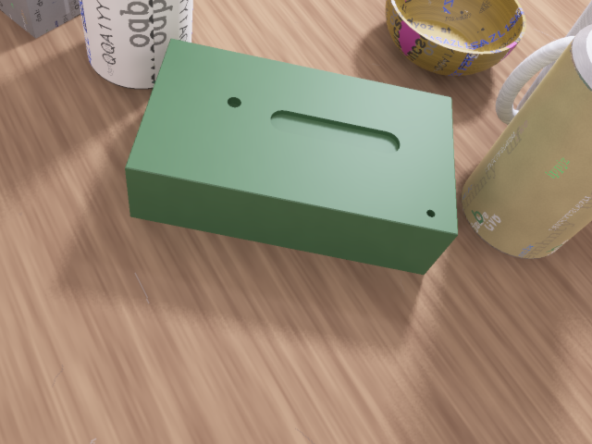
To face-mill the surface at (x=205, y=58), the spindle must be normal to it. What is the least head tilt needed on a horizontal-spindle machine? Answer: 90 deg
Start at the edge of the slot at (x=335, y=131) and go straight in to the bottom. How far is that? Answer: 3 mm
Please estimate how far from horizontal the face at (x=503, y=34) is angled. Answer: 66 deg
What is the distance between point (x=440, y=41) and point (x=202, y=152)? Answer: 237 mm
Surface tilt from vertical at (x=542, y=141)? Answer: 0 deg
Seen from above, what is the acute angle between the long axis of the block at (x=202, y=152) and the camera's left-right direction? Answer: 7 deg
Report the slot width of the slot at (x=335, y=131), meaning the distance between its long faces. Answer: 15 mm
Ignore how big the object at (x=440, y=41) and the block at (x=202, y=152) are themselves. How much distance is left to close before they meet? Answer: 51 mm
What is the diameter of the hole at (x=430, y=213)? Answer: 4 mm
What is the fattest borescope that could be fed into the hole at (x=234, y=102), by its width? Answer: 8 mm
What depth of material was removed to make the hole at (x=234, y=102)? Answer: 5 mm
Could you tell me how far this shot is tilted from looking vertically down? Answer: 34 deg
